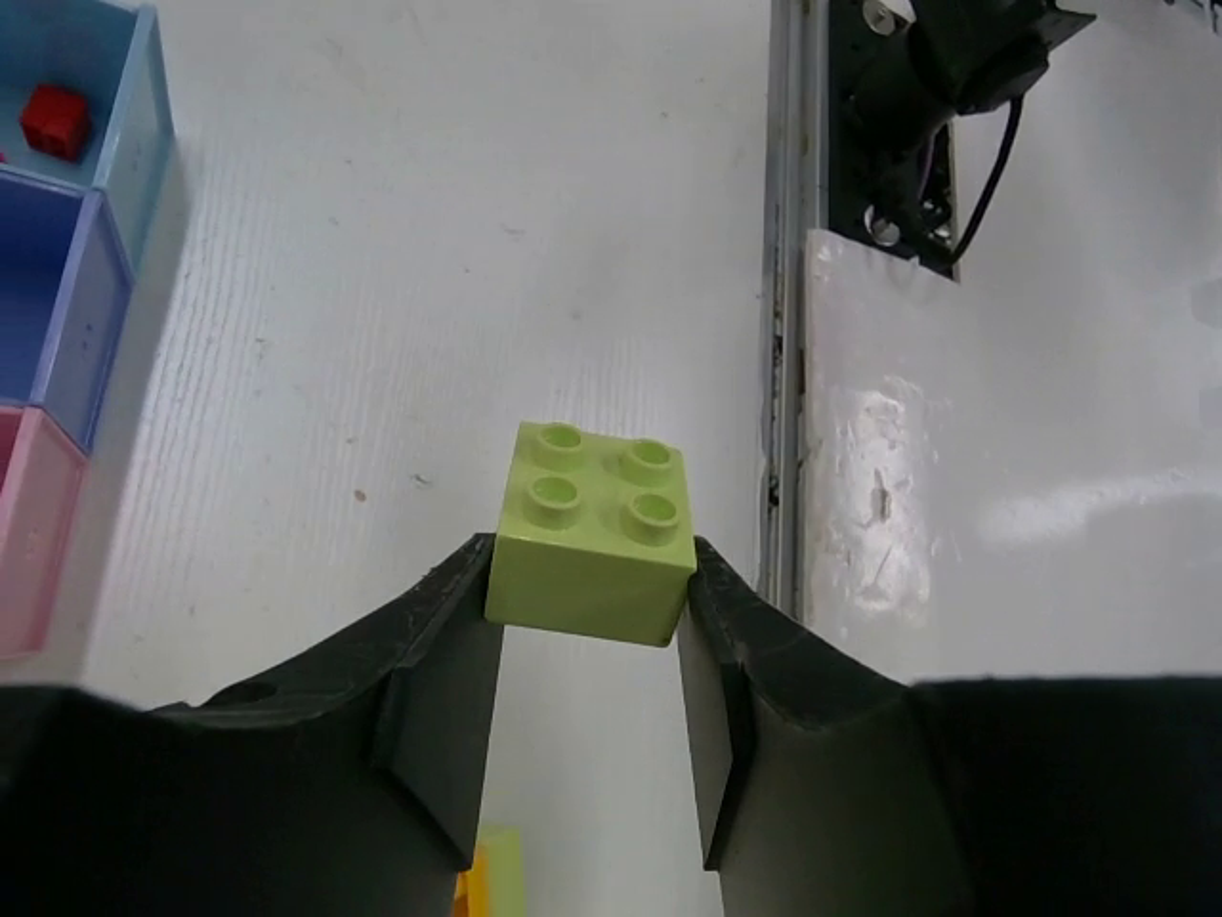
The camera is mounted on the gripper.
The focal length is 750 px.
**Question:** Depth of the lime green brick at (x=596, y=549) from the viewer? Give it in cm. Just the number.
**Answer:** 11.6

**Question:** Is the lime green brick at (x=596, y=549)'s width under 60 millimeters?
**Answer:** Yes.

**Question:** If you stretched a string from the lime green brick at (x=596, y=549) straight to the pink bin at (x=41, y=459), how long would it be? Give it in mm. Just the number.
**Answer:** 210

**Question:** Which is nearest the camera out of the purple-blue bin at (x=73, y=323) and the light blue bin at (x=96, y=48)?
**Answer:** purple-blue bin

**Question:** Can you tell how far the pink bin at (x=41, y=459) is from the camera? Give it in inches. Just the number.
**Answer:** 9.0

